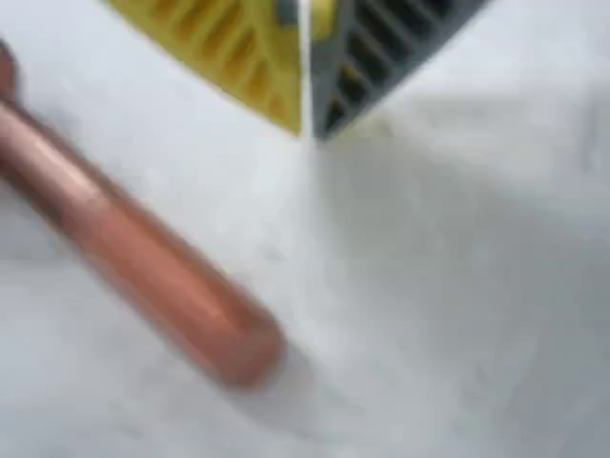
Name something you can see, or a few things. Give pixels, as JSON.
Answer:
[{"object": "copper bolt", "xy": [143, 266]}]

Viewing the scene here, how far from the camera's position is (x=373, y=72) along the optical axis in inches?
3.09
